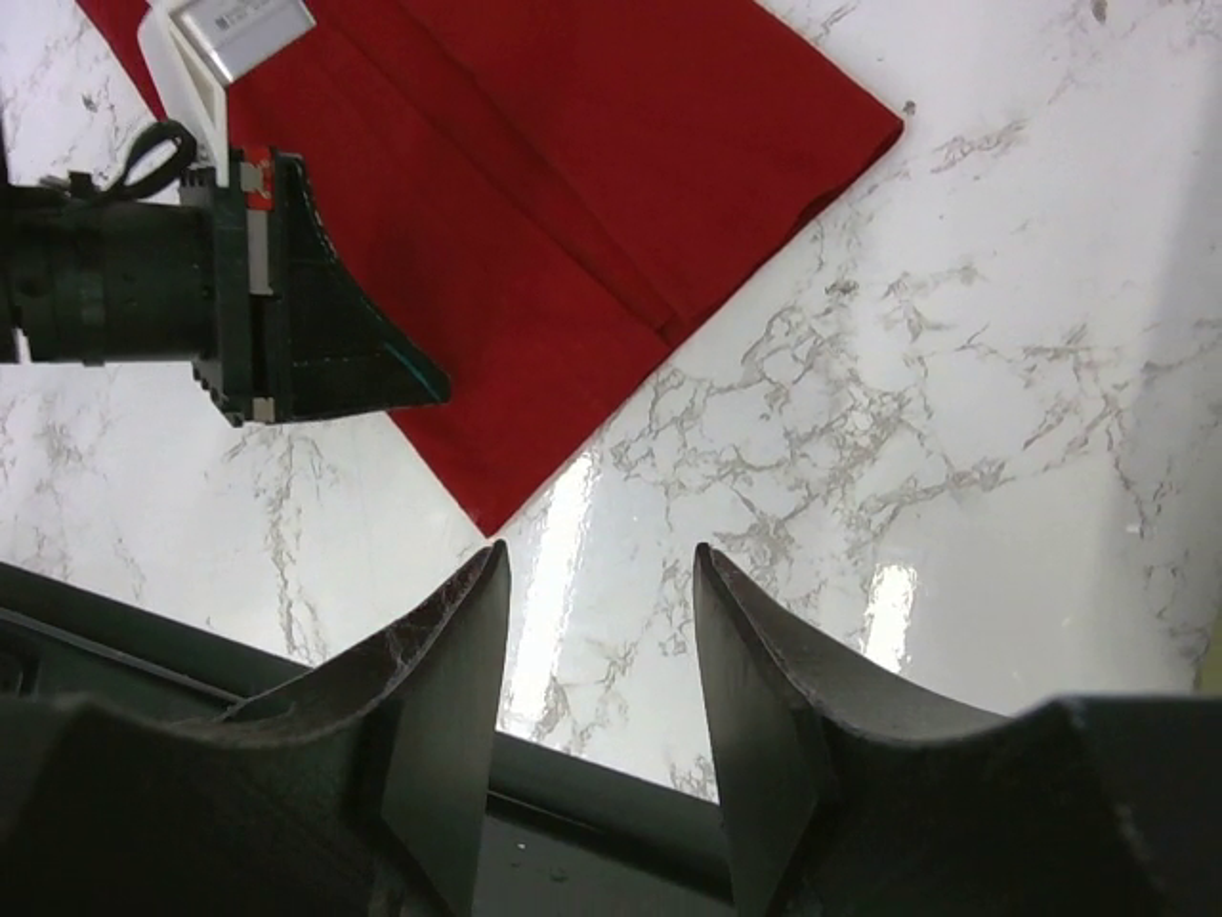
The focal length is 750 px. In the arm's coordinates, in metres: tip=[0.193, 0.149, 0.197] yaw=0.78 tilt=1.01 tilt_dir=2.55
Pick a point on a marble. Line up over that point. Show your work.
Marble: pixel (944, 425)
Going straight down, the gripper lands at: (726, 553)
Offset right in the picture ~ 0.091 m
Offset up in the picture ~ 0.052 m
Picture right, in the arm's axes = (cos(yaw), sin(yaw)) = (cos(0.78), sin(0.78)) = (0.711, 0.703)
Picture up, in the arm's axes = (-sin(yaw), cos(yaw)) = (-0.703, 0.711)
Move = offset right * picture right + offset up * picture up = 0.091 * (0.711, 0.703) + 0.052 * (-0.703, 0.711) = (0.028, 0.101) m
Target = tip + move = (0.193, 0.149) + (0.028, 0.101) = (0.221, 0.250) m
Distance to move = sqrt(0.028**2 + 0.101**2) = 0.105 m
Lined up before the move (within 0.02 m)? 0.105 >= 0.02, so no
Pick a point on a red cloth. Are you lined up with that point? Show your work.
Red cloth: pixel (554, 180)
Going straight down, the gripper lands at: (726, 553)
Offset right in the picture ~ -0.076 m
Offset up in the picture ~ 0.178 m
Picture right, in the arm's axes = (cos(yaw), sin(yaw)) = (cos(0.78), sin(0.78)) = (0.711, 0.703)
Picture up, in the arm's axes = (-sin(yaw), cos(yaw)) = (-0.703, 0.711)
Move = offset right * picture right + offset up * picture up = -0.076 * (0.711, 0.703) + 0.178 * (-0.703, 0.711) = (-0.179, 0.073) m
Target = tip + move = (0.193, 0.149) + (-0.179, 0.073) = (0.014, 0.222) m
Distance to move = sqrt((-0.179)**2 + 0.073**2) = 0.193 m
Lined up (within 0.02 m)? 0.193 >= 0.02, so no
